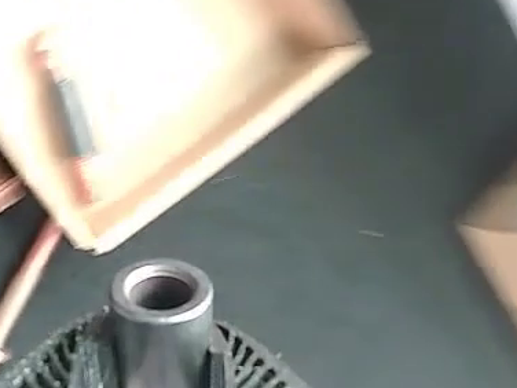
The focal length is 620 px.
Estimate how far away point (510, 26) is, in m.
0.383
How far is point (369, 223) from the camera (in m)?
0.358
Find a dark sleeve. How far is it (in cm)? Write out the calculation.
Pixel: (157, 357)
Edges: (116, 359), (212, 355)
Span in the image = √((212 − 116)² + (359 − 355)²) = 96 px
True span ≈ 1.9 cm
Depth = focal length × true span ÷ span in the image = 620 × 1.9 ÷ 96 = 12.3 cm
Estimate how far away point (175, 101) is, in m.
0.308
